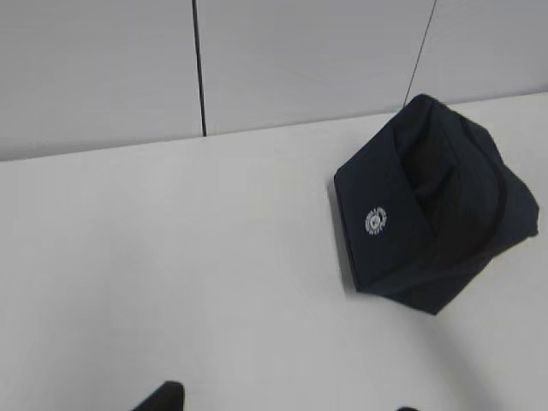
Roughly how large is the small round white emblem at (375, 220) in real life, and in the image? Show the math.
Physical span ≈ 3.6 cm
Endpoints: (367, 231), (384, 209)
Span in pixels = √((384 - 367)² + (231 - 209)²) = 28 px
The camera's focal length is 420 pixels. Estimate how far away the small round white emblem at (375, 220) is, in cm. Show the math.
Distance = focal length · physical span / span in pixels = 420 · 3.6 / 28 = 54.0 cm
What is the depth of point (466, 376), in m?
0.486
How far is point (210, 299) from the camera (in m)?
0.556
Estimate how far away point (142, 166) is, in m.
0.723
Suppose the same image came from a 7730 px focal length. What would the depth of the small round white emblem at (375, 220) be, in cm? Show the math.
Distance = focal length · physical span / span in pixels = 7730 · 3.6 / 28 = 993.9 cm
